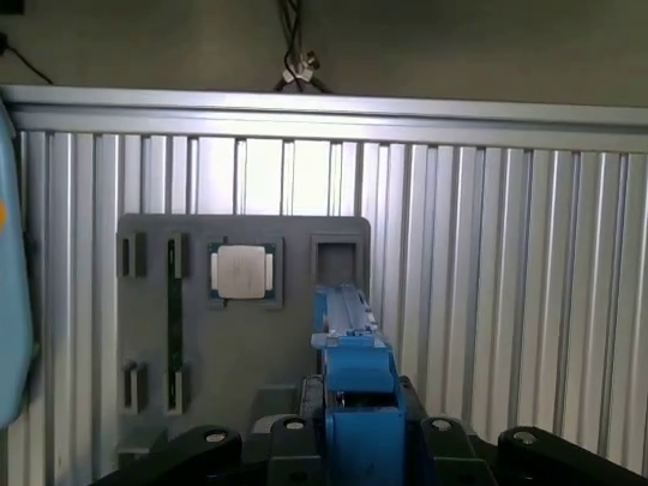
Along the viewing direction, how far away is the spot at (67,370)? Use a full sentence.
The spot at (67,370) lies at roughly 39.3 cm from the camera.
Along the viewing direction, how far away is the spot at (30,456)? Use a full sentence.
The spot at (30,456) lies at roughly 39.7 cm from the camera.
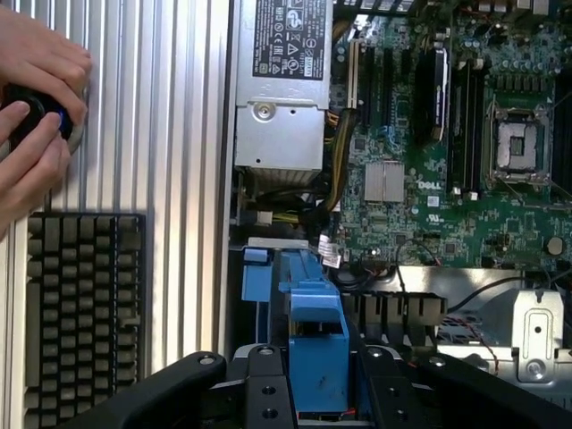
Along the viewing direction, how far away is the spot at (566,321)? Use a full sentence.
The spot at (566,321) lies at roughly 39.0 cm from the camera.
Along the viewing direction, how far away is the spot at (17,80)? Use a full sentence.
The spot at (17,80) lies at roughly 35.9 cm from the camera.
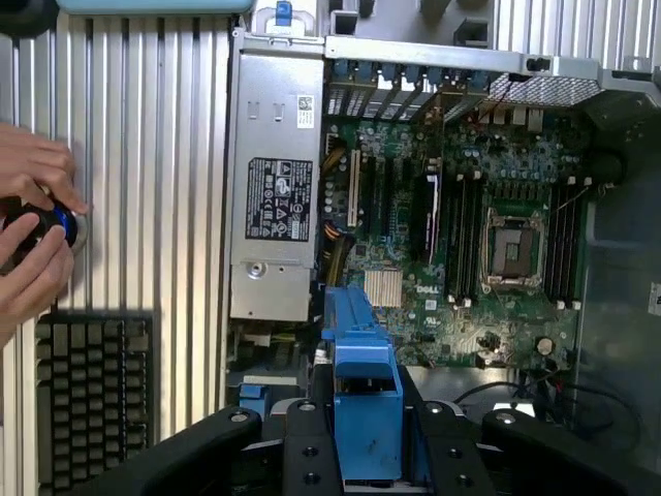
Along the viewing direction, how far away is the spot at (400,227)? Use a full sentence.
The spot at (400,227) lies at roughly 48.2 cm from the camera.
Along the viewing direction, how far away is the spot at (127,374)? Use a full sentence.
The spot at (127,374) lies at roughly 46.6 cm from the camera.
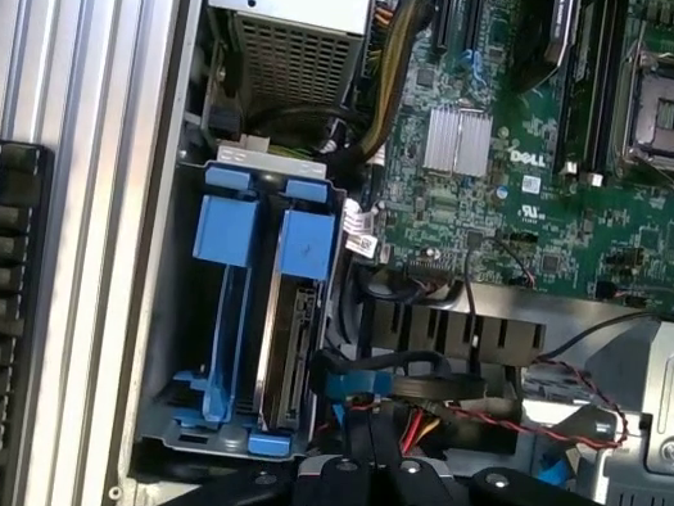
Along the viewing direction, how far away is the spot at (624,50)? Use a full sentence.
The spot at (624,50) lies at roughly 37.6 cm from the camera.
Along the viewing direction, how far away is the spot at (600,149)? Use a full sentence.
The spot at (600,149) lies at roughly 36.4 cm from the camera.
